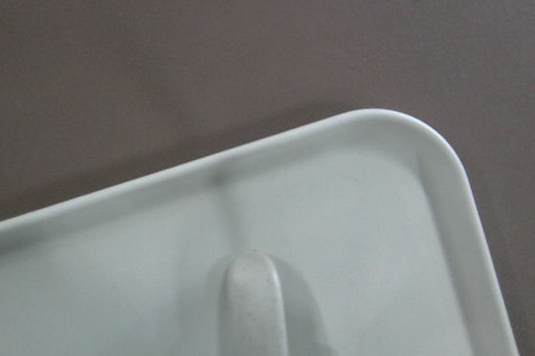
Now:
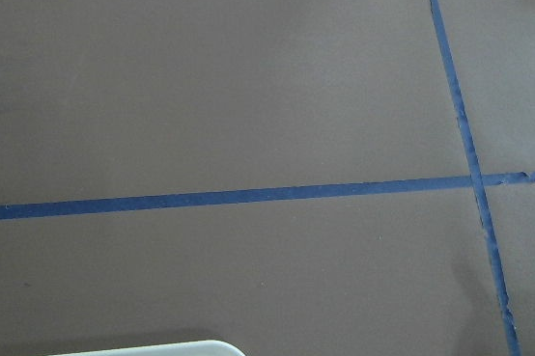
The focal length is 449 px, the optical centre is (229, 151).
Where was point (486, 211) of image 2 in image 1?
out of view
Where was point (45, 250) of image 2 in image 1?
out of view
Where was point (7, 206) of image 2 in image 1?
out of view
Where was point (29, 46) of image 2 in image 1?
out of view
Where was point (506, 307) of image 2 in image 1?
out of view
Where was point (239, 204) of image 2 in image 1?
out of view
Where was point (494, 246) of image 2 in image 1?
out of view
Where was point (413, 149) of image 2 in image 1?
out of view
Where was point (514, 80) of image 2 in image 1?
out of view
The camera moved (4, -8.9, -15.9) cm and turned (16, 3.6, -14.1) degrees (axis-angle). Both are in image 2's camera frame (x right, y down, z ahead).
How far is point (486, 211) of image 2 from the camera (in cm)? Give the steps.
Match in image 1: out of view, so can't triangulate
Estimated depth ≈ 37.8 cm
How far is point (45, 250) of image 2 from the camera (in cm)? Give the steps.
Match in image 1: out of view, so can't triangulate
Estimated depth ≈ 31.5 cm
